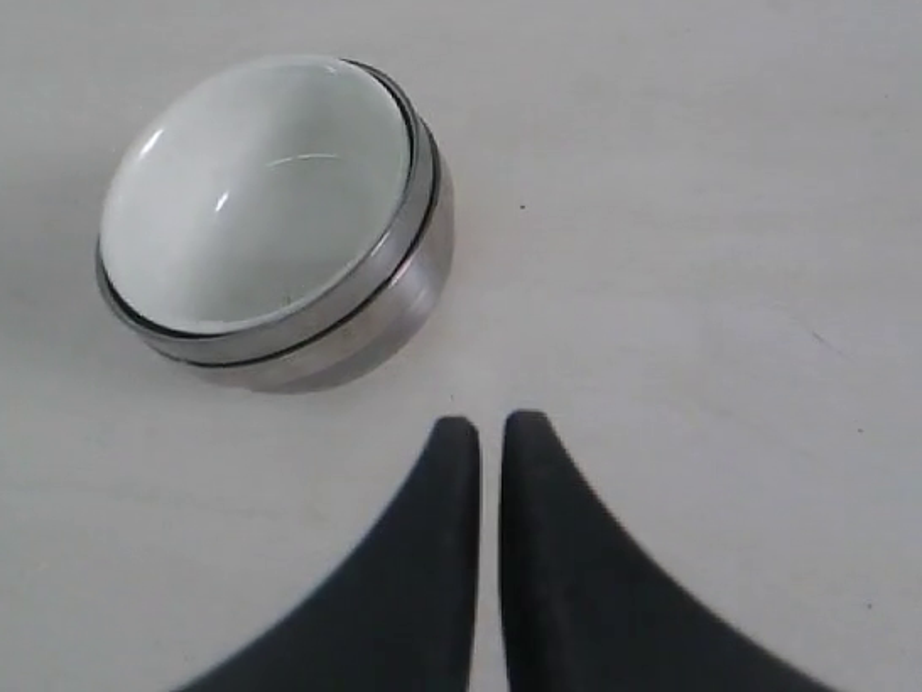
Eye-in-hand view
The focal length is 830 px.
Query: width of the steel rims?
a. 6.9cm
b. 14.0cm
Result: b
